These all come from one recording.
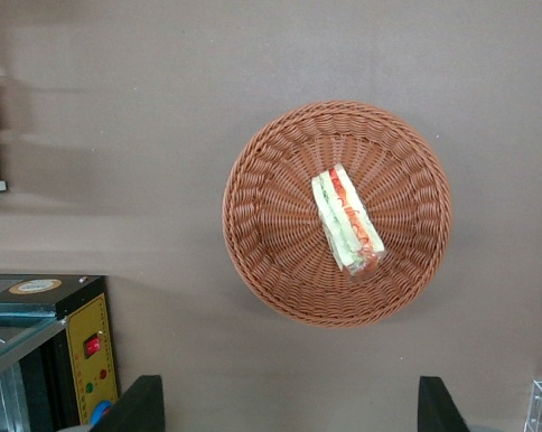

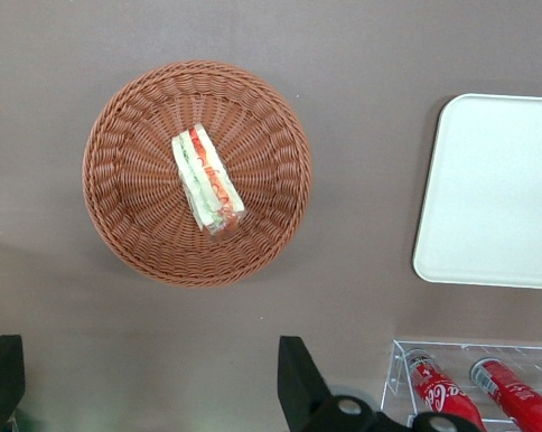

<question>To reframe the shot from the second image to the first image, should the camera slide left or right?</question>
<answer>Left.</answer>
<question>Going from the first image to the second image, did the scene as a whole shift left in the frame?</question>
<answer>Yes.</answer>
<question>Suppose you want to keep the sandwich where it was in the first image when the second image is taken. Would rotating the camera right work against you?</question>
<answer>Yes.</answer>
